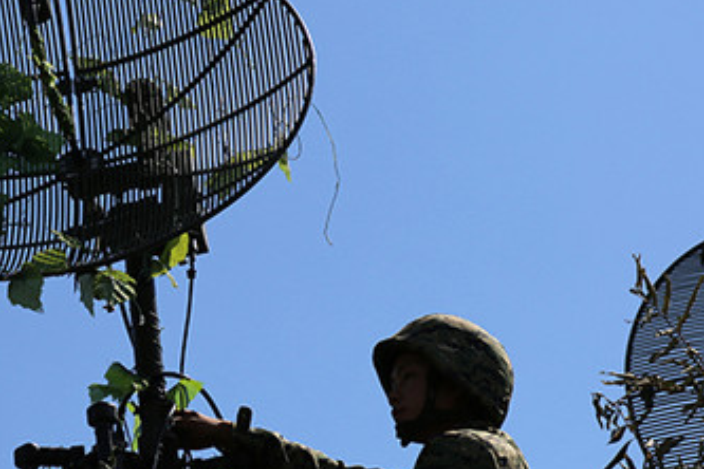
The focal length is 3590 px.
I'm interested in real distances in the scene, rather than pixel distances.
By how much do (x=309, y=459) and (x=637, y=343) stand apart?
1005cm

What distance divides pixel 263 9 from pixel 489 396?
3489 millimetres

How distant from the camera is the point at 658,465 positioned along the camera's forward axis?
24.7 metres

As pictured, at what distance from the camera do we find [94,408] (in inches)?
646

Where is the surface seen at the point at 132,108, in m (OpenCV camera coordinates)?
(-1.18, -0.67, 19.20)

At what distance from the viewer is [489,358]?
16565 mm

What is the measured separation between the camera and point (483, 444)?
1517 centimetres

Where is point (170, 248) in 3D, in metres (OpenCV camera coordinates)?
(-0.94, 0.07, 18.47)

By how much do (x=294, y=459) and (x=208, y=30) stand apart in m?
3.26

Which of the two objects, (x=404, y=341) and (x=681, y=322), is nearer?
(x=404, y=341)

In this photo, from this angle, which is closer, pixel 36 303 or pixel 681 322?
pixel 36 303

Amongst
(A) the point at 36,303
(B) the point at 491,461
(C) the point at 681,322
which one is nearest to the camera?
(B) the point at 491,461

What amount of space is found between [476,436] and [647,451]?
9771 millimetres

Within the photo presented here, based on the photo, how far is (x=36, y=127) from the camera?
19.1m

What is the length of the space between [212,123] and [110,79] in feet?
2.52

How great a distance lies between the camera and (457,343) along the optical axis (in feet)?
54.1

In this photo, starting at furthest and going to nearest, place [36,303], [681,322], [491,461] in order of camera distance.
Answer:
[681,322]
[36,303]
[491,461]

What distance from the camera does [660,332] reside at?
26.0m

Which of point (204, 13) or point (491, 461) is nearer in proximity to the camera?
point (491, 461)

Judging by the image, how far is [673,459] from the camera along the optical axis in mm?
24665

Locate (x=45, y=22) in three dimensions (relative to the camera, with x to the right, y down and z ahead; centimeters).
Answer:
(-168, -116, 1962)

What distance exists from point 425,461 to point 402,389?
162 centimetres

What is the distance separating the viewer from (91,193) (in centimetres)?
1884
